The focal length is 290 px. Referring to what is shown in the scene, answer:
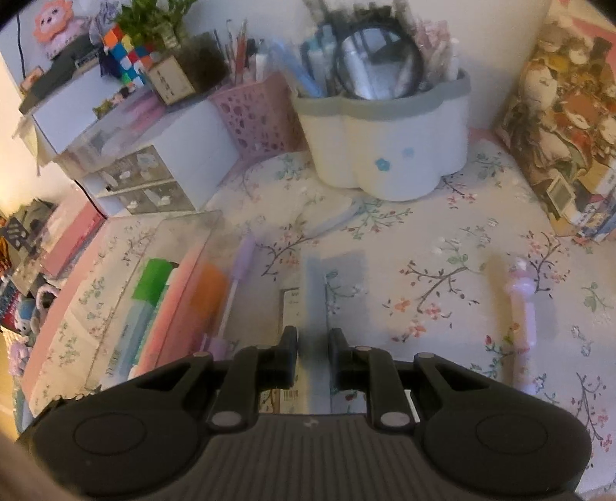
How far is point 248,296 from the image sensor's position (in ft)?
0.69

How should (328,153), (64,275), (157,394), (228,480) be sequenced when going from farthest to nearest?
(64,275) > (328,153) > (157,394) > (228,480)

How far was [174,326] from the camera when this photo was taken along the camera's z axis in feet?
0.54

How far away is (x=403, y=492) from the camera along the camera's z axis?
0.04m

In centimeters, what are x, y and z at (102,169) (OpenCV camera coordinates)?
(-26.4, -12.4, 27.6)

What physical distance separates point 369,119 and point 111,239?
0.36 metres

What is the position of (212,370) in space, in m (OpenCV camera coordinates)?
(-0.030, 0.031, 0.080)

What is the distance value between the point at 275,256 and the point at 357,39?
0.576ft

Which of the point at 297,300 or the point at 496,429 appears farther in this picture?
the point at 297,300

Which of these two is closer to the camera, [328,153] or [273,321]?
[273,321]

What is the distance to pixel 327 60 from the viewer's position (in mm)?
154

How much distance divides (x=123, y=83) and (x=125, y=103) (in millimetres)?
73

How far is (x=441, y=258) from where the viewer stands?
18.0cm

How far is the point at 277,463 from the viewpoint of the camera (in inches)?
1.72

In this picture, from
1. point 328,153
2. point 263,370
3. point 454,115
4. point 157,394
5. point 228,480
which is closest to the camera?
point 228,480

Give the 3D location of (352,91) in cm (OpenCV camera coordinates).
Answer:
(2.8, -11.8, 16.5)

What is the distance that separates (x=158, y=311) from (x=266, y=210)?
0.14 metres

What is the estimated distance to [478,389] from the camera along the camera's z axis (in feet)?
0.20

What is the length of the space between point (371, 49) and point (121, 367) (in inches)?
10.95

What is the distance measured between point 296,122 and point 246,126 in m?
0.06

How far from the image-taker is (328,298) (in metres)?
0.19

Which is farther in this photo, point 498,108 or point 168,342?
point 498,108

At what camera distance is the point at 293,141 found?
0.32 m
